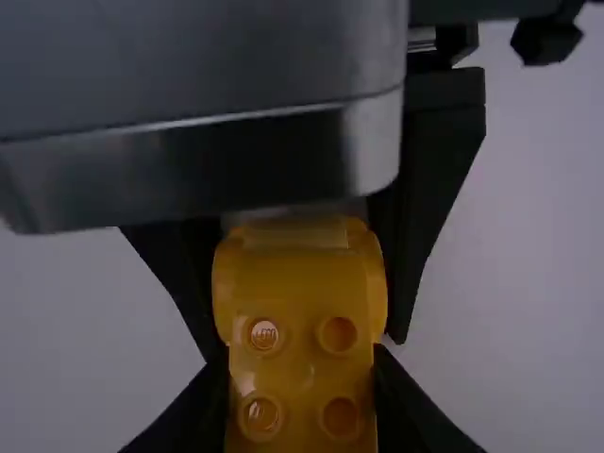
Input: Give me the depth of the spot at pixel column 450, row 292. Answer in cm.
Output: 14.4 cm
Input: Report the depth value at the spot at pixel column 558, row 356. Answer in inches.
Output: 5.3 in
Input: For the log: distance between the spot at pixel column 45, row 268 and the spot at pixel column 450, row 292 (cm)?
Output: 16.5 cm
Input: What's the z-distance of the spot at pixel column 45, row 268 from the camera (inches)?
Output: 6.0 in
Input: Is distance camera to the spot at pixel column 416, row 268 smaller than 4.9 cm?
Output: no
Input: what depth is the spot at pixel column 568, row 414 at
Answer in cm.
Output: 12.9 cm
